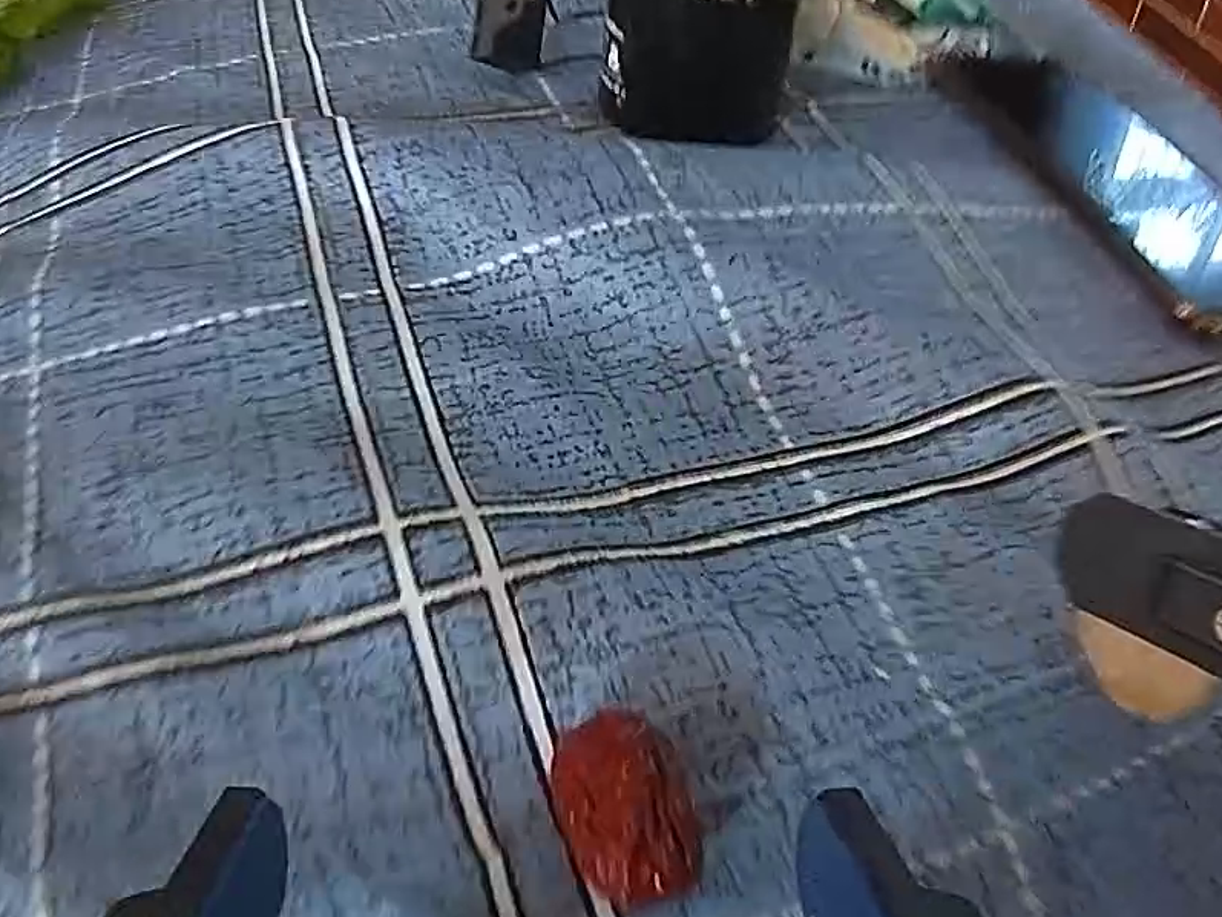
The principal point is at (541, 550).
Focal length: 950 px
Estimate the camera-relative 3D coordinates of the phone. Units: cm. Axes: x right, y down, z forward.
Answer:
[20.1, -10.2, 23.5]
